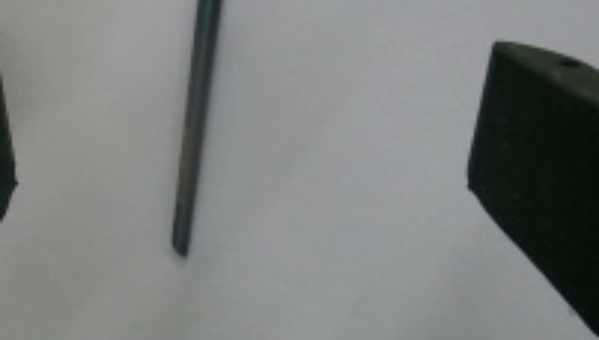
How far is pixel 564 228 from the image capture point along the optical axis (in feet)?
0.31

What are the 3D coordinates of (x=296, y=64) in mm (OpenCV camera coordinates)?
(-2, -34, 207)

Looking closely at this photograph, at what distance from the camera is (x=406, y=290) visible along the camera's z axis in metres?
0.19

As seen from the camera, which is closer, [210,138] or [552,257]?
[552,257]

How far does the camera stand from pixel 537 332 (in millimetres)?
194

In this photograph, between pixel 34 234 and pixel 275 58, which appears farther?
pixel 275 58

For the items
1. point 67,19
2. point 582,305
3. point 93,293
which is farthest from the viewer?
point 67,19

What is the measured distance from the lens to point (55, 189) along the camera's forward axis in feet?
0.62

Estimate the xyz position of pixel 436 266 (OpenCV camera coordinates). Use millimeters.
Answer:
(39, 28, 196)

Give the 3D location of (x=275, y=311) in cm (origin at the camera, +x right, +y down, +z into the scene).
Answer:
(-0.7, 4.0, 18.7)

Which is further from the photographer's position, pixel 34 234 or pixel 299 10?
pixel 299 10

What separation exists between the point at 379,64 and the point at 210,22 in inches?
2.20

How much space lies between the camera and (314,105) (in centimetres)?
20.5

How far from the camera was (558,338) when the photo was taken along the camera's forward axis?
0.639ft

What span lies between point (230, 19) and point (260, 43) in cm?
1.3

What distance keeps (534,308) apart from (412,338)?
3.6cm

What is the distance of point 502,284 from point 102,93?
13.2cm

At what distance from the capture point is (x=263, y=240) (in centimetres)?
19.2

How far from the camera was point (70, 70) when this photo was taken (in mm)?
200

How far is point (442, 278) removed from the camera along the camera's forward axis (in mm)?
195

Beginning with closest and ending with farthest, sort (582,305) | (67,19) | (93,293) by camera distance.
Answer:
(582,305) → (93,293) → (67,19)

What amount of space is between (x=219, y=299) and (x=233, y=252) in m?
0.01
